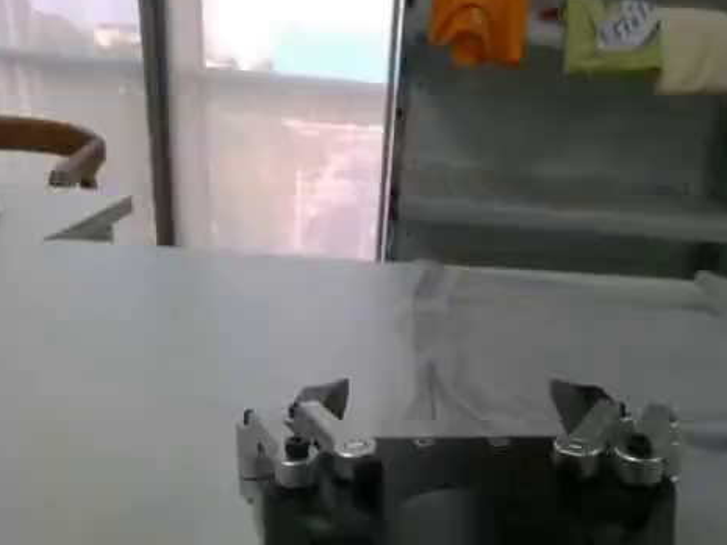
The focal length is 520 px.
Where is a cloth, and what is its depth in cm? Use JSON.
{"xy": [705, 35], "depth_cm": 99.1}
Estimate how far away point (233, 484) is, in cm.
23.6
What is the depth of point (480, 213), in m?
1.061
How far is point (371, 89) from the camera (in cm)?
152.8
